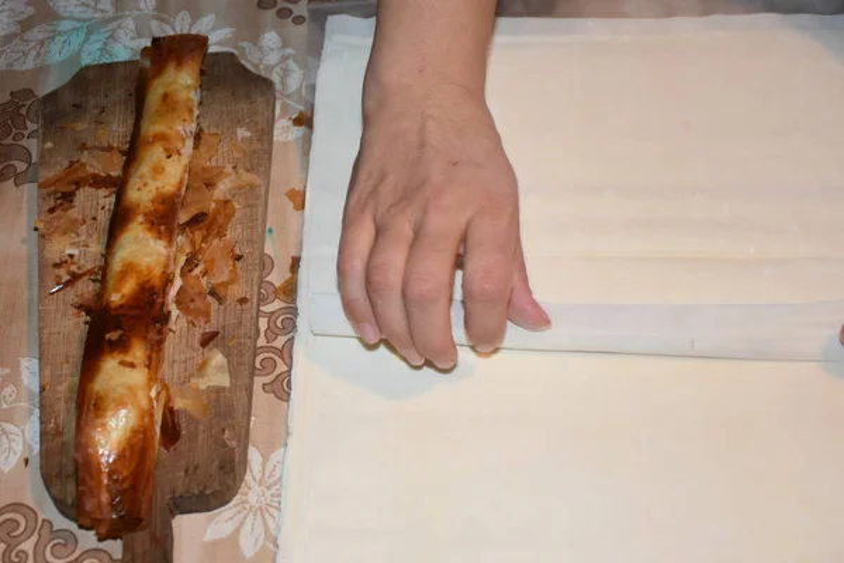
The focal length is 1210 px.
[request] Find the true width of the glossy glazed crust located at (135,301).
[reply] The estimated width of the glossy glazed crust located at (135,301) is 3.9 cm.
[request] How long do you think the glossy glazed crust located at (135,301) is?
[reply] From one end to the other, the glossy glazed crust located at (135,301) is roughly 31.0 cm.
[request] how far away is the glossy glazed crust located at (135,301) from the camera in this shot
[reply] The depth of the glossy glazed crust located at (135,301) is 74.1 cm.
